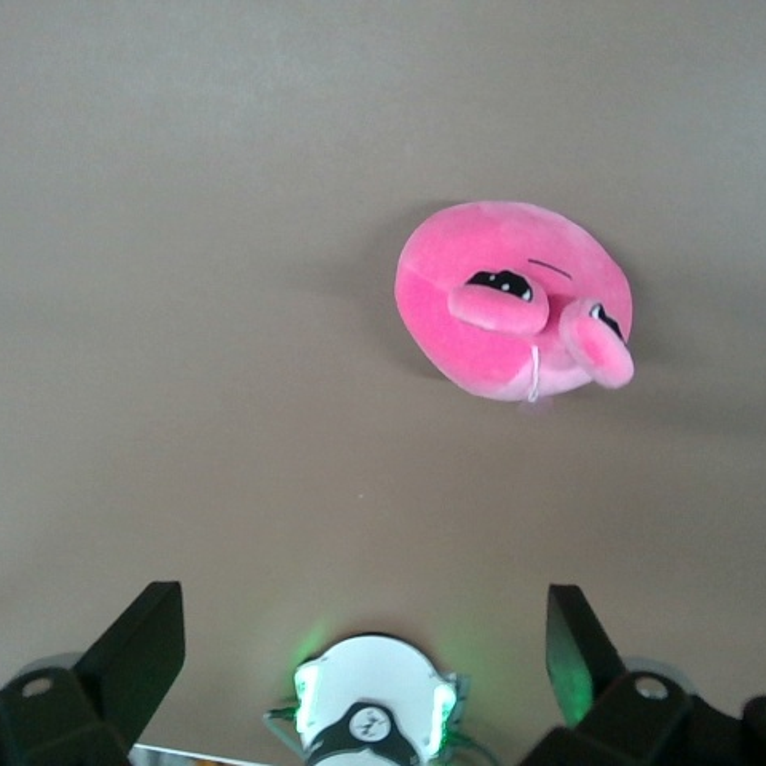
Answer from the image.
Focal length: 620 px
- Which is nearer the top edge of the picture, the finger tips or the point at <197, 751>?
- the finger tips
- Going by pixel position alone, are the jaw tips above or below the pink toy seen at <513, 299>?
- below
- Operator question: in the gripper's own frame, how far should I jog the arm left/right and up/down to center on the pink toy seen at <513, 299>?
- 7.5 cm right / 9.8 cm up
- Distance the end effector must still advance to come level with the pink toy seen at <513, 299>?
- 21.7 cm
